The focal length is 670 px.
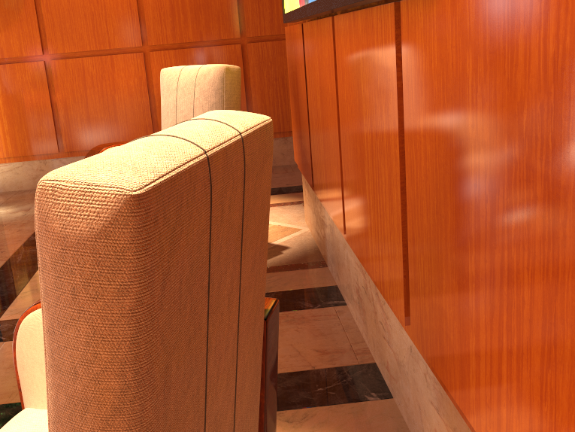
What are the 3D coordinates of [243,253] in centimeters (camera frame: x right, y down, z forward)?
(-7, 6, 100)

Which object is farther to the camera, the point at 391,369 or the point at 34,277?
the point at 34,277

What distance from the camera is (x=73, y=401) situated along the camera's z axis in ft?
2.26

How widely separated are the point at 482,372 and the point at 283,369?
1185 millimetres

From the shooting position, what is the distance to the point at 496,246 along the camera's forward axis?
1008 millimetres

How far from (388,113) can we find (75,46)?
4354 mm

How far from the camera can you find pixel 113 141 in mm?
5522

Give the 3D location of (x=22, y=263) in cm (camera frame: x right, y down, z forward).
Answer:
(-144, 26, 357)

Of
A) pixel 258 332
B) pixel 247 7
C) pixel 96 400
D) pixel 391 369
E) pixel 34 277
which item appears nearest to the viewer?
pixel 96 400

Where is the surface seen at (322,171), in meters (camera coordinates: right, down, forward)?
(0.15, -0.19, 2.76)

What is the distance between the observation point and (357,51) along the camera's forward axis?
185cm

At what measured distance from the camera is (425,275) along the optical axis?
1.41 meters

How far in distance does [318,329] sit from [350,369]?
33cm

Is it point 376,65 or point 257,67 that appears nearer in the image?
point 376,65

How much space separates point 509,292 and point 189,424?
0.49 m

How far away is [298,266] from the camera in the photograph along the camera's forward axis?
320 cm

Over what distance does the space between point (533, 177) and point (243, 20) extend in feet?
15.9

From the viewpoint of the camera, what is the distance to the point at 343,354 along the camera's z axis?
7.56 feet

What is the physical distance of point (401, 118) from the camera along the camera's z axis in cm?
149

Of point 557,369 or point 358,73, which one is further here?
point 358,73

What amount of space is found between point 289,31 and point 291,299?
1.46 m

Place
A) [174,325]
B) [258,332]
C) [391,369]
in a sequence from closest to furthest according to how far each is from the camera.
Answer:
[174,325], [258,332], [391,369]

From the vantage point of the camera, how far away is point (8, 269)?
349cm
